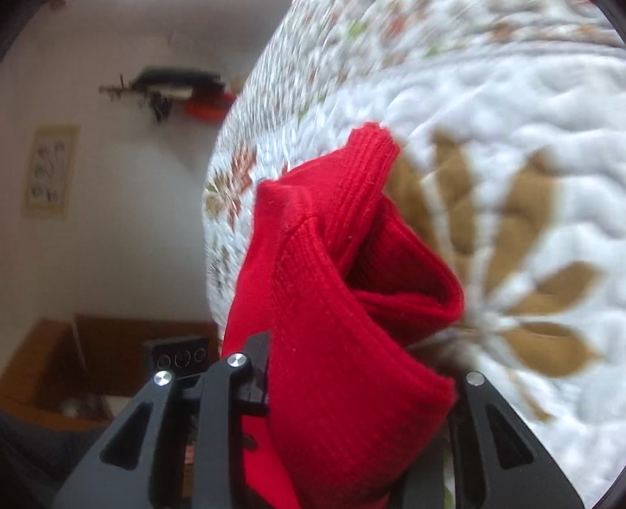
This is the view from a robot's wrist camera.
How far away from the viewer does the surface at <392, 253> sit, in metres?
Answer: about 0.086 metres
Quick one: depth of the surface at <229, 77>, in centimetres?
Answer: about 190.8 centimetres
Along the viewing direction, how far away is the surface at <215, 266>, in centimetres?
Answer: about 54.5 centimetres
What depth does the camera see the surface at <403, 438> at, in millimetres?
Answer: about 54 millimetres
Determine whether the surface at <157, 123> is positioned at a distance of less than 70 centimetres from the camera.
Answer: no
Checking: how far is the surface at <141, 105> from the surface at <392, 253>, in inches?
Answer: about 100.9 inches
